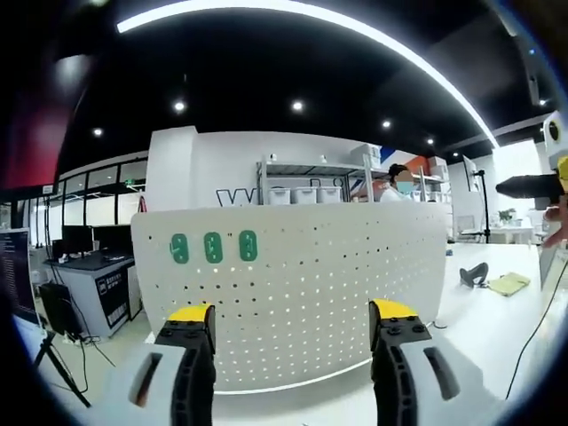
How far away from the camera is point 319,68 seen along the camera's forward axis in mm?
1863

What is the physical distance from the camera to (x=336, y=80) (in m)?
2.05

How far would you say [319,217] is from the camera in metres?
0.29

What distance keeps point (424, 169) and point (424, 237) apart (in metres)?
4.80

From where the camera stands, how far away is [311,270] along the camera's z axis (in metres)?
0.29

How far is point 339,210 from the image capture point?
302mm

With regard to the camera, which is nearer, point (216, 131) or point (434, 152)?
point (216, 131)

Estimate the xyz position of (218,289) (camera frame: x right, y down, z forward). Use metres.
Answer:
(-0.104, 0.108, 0.251)

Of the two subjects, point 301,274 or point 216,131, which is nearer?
point 301,274

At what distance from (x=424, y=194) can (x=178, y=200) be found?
4106 millimetres

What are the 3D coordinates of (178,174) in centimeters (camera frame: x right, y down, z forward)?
(-146.7, -57.1, 214.9)

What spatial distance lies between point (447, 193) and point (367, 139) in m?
2.43

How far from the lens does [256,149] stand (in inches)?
106.81

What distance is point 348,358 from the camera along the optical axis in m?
0.30

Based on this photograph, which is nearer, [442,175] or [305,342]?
[305,342]

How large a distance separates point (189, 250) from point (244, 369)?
238mm

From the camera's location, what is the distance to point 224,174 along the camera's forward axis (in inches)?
101.09

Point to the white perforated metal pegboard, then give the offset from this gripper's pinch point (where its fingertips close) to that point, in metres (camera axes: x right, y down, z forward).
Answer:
(302, 293), offset (0.024, 0.072, 0.160)
